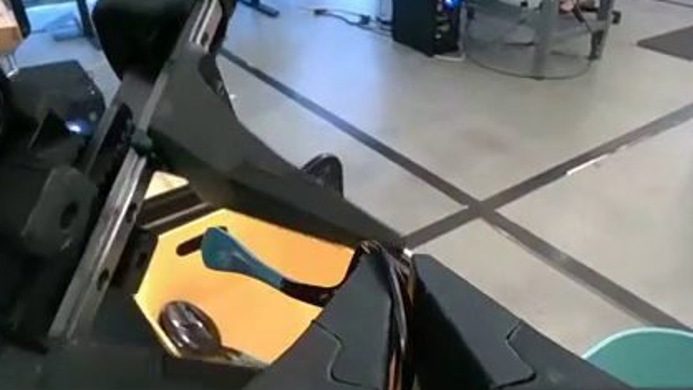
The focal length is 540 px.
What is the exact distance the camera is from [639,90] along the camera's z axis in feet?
9.464

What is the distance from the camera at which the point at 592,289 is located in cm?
164.9

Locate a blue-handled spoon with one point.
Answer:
(241, 259)

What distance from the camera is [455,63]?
3330 millimetres

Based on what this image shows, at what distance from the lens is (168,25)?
0.155 meters

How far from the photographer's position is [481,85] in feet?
9.971

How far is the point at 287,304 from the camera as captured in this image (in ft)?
1.542

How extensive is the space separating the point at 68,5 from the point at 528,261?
152.91 inches

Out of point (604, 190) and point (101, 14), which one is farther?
point (604, 190)

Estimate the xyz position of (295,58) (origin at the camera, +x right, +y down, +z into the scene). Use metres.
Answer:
(-0.326, -0.887, 3.516)

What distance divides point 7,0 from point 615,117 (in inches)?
100.91

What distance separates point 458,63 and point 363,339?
3434 mm

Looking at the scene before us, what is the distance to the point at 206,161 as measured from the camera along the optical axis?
0.481 feet

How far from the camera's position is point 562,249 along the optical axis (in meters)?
1.813

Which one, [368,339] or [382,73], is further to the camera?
[382,73]

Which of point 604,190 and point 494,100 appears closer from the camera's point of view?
point 604,190

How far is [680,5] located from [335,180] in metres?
4.666

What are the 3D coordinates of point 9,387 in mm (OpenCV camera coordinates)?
(-78, 44, 125)
